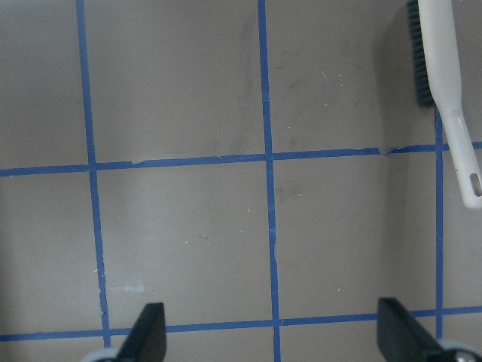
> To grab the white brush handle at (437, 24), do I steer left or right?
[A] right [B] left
A
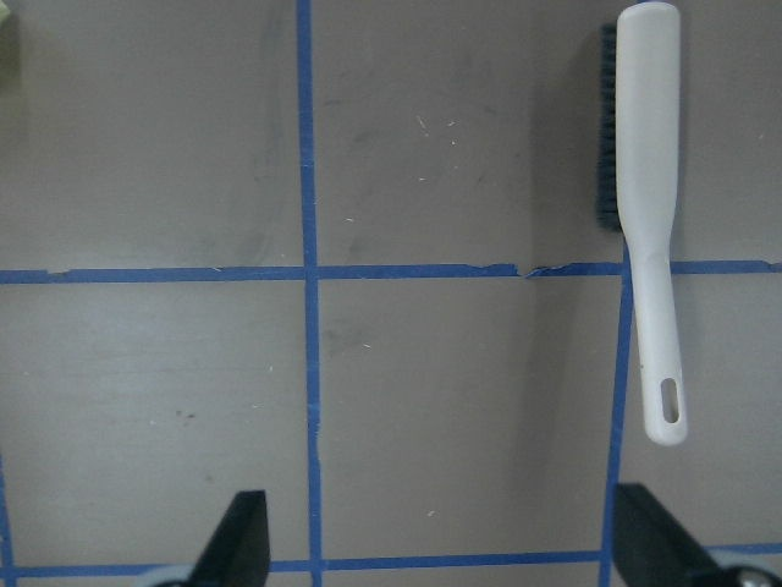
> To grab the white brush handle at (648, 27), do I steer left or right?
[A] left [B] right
B
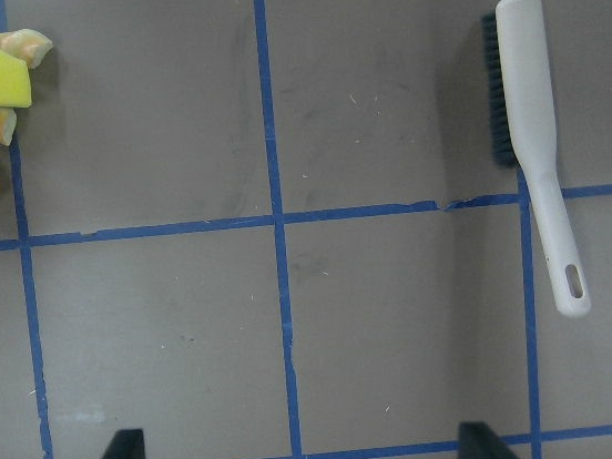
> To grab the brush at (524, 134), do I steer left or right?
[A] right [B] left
A
